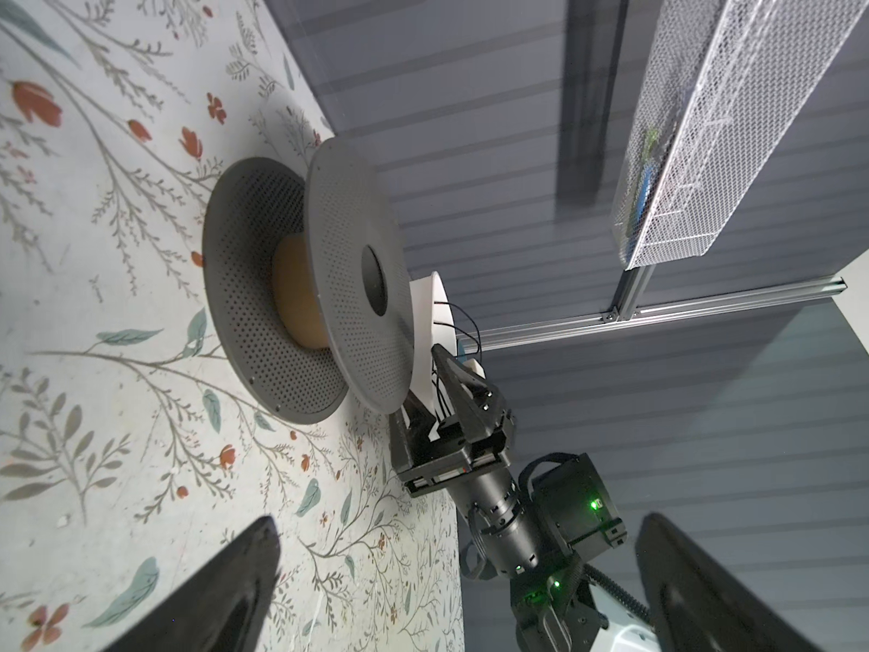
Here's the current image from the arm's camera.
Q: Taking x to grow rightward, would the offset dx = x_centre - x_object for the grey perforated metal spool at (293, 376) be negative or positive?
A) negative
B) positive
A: B
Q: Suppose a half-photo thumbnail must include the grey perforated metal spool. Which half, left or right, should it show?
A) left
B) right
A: A
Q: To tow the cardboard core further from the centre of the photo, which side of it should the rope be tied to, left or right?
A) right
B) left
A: B
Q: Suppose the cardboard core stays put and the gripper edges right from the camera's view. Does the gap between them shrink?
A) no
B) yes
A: A
